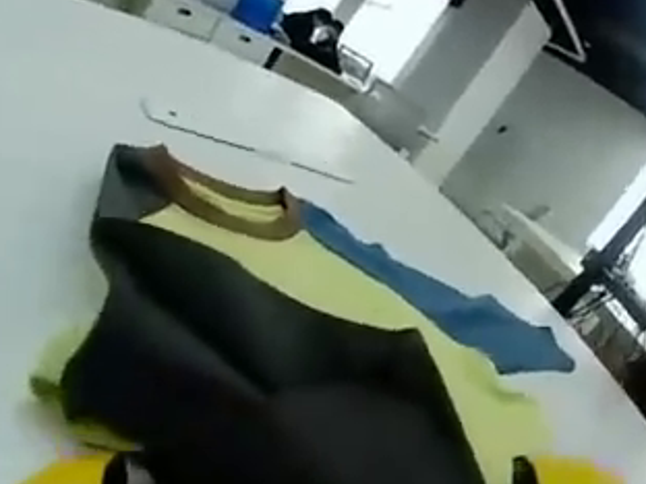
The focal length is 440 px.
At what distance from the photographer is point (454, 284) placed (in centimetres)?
49.0

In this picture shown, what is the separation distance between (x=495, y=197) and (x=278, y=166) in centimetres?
486.1

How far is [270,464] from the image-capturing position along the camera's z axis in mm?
118

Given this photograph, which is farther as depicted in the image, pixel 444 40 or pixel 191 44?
pixel 444 40

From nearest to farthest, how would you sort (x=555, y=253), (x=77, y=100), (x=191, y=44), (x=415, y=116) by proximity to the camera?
1. (x=77, y=100)
2. (x=191, y=44)
3. (x=555, y=253)
4. (x=415, y=116)

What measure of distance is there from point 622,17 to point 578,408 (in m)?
4.211

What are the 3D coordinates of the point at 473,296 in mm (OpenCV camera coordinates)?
(178, 63, 495)

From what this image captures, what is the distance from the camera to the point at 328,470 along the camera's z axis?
0.124 meters

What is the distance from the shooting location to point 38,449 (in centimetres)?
10.6

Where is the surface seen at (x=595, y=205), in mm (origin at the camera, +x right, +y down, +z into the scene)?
(3022, -463, 4178)

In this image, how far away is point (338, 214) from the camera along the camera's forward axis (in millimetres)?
453

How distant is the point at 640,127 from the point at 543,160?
1.320 metres

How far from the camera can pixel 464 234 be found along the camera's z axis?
2.522 ft

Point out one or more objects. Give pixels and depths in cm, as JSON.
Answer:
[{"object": "brown collar", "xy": [226, 187], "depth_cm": 32.9}, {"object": "black sleeve", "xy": [297, 425], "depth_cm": 13.3}]

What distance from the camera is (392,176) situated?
2.590 ft

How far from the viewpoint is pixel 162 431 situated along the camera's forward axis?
0.380 feet

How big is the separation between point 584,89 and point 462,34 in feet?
5.480

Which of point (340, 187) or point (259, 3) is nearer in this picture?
point (340, 187)
